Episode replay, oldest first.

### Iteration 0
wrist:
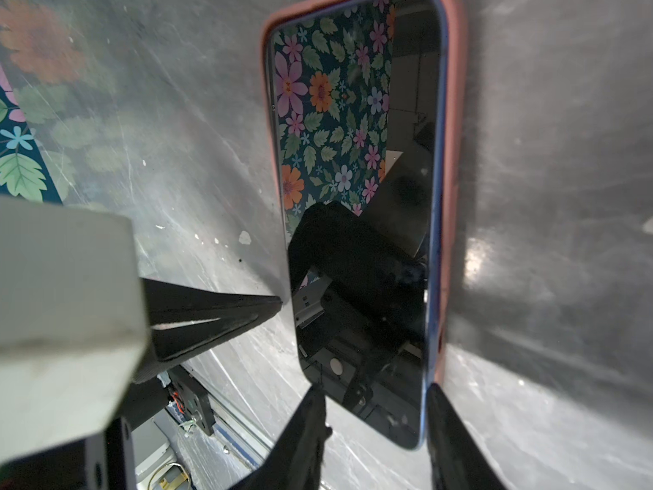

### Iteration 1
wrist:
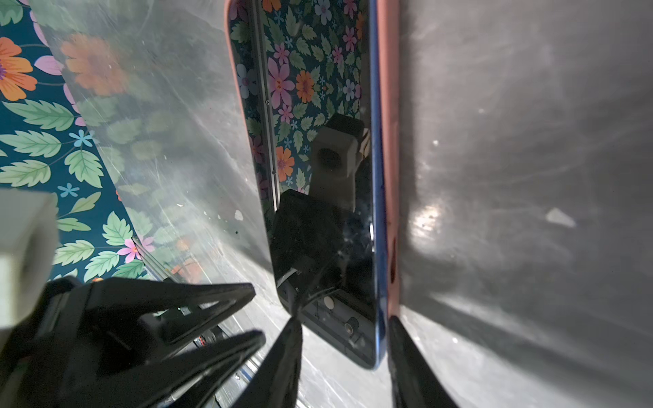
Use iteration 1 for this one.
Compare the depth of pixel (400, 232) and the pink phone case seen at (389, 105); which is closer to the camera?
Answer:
pink phone case seen at (389, 105)
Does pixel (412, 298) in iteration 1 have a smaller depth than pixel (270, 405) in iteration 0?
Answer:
Yes
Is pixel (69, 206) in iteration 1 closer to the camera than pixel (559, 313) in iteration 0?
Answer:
No
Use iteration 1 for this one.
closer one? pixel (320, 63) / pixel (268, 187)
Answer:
pixel (320, 63)
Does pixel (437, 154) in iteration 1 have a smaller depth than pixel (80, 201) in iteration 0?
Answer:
Yes
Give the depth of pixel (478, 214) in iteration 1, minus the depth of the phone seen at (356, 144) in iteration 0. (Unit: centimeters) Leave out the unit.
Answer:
-2.3
